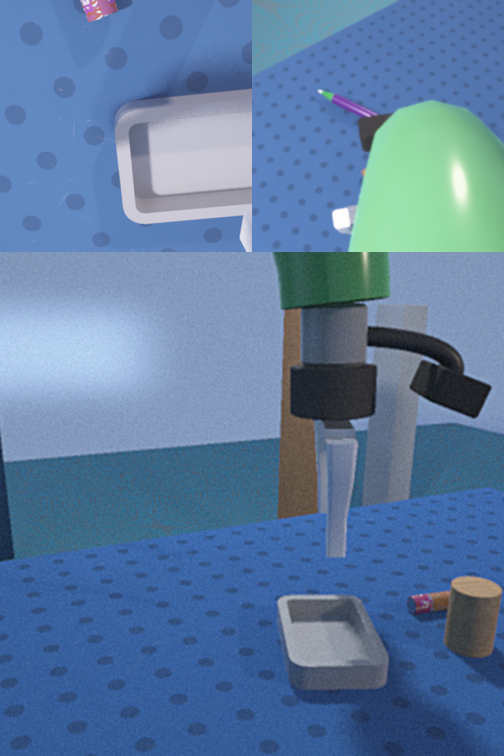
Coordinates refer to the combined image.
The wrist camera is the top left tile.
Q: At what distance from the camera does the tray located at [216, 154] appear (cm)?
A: Around 17.7 cm.
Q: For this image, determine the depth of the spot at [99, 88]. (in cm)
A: Around 16.6 cm.
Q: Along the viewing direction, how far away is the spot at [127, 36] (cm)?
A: Around 15.8 cm.
